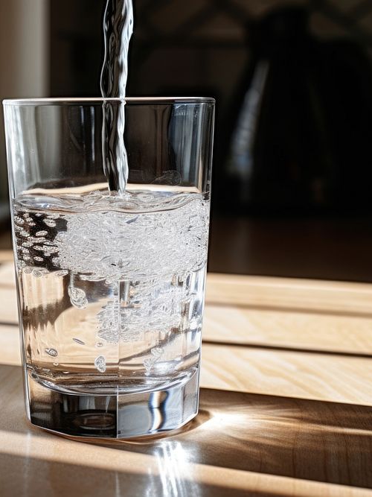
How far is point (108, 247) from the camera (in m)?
0.389
